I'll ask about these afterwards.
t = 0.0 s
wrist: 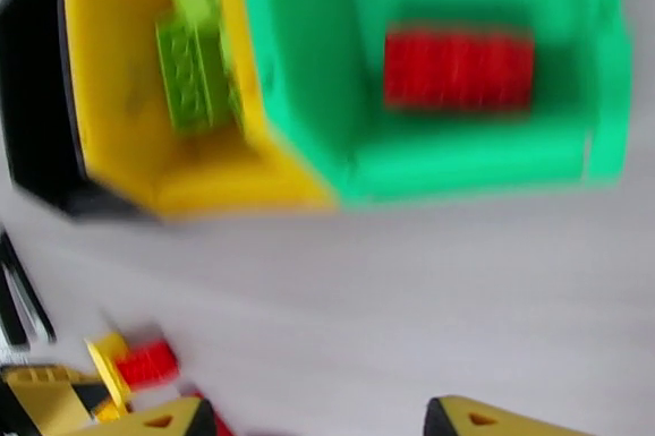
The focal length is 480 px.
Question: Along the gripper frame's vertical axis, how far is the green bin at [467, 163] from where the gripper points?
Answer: 0.014 meters up

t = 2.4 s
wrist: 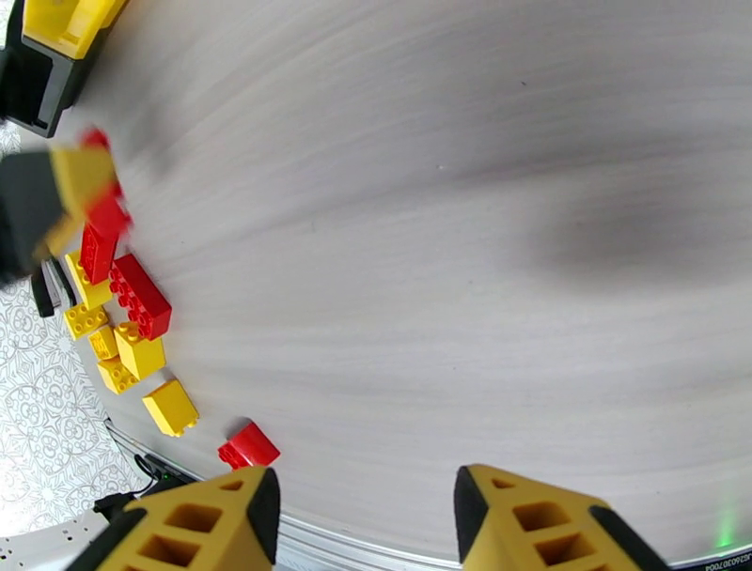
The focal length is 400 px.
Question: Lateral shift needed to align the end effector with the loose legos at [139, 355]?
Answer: 0.191 meters left

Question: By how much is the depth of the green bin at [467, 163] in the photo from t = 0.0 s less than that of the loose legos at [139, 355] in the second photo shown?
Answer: 0.104 meters

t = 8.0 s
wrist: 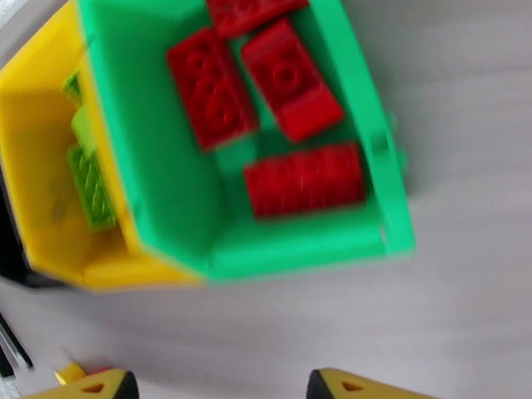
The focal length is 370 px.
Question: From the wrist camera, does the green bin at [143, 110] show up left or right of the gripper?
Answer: Left

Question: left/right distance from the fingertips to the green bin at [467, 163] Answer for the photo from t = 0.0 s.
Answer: 0.049 meters right

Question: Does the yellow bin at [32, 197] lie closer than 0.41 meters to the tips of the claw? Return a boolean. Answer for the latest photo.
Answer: True

